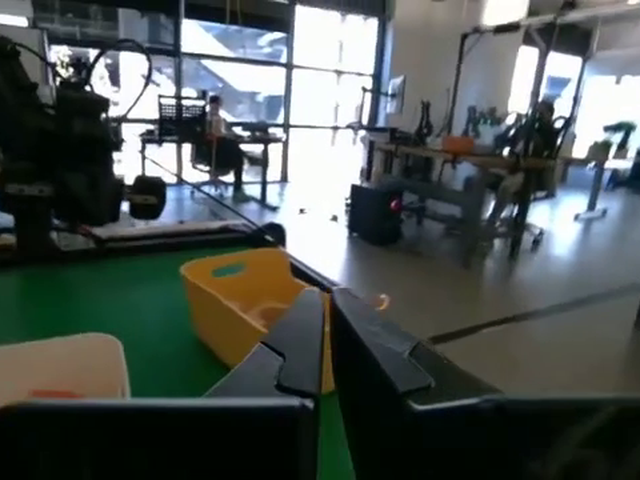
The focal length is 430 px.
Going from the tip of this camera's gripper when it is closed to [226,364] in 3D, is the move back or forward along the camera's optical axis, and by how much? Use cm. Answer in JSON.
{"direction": "forward", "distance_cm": 30.6}

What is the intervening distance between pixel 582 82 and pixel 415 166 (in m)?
2.065

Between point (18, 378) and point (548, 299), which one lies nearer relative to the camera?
point (18, 378)

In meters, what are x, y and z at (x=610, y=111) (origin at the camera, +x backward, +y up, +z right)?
(-4.423, 1.269, 2.851)

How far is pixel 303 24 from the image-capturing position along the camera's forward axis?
448.4 centimetres

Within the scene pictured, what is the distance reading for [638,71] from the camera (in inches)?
170.62

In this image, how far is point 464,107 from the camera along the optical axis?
3.957m

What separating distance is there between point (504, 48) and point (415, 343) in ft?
14.354

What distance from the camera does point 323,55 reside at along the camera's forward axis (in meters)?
4.650

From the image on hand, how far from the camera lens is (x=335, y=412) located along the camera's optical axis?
36.5cm

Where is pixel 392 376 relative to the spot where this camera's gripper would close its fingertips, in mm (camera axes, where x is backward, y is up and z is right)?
(45, -2, 7)

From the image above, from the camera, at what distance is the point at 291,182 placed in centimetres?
489.4

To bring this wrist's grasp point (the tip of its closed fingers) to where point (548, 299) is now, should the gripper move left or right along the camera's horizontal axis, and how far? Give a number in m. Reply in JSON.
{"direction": "right", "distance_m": 1.387}

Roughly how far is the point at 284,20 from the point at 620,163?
145.59 inches

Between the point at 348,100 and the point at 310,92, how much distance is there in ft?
1.527

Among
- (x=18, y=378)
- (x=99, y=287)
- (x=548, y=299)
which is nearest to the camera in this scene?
(x=18, y=378)

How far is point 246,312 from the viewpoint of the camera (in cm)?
50.3

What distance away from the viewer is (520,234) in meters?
3.552

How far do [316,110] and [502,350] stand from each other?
3.458 m

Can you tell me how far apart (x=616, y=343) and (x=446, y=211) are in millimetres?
1792

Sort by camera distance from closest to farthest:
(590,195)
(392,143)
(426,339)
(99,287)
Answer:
(99,287)
(426,339)
(392,143)
(590,195)

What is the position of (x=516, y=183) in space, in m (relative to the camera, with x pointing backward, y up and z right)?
(-3.462, 0.441, 1.521)

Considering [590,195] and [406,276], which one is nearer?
[406,276]

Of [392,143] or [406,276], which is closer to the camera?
[406,276]

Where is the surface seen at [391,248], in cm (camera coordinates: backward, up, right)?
(-350.7, -6.8, 56.0)

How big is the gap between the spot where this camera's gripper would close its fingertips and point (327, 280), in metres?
0.511

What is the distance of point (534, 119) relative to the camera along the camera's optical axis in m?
3.265
